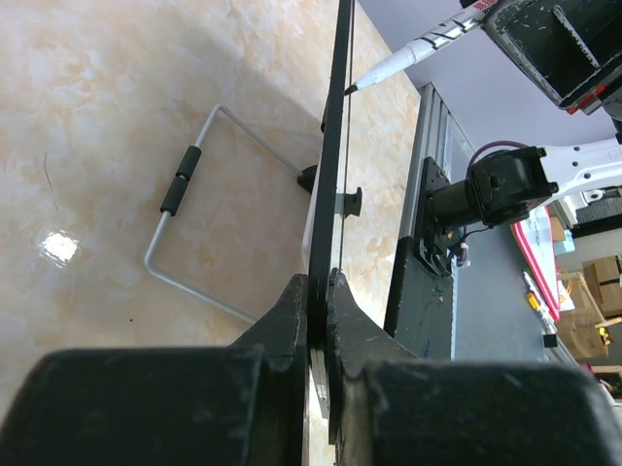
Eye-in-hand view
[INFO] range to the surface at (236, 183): 30.2 centimeters
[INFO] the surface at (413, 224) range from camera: 50.3 centimeters
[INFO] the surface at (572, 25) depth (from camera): 17.9 centimeters
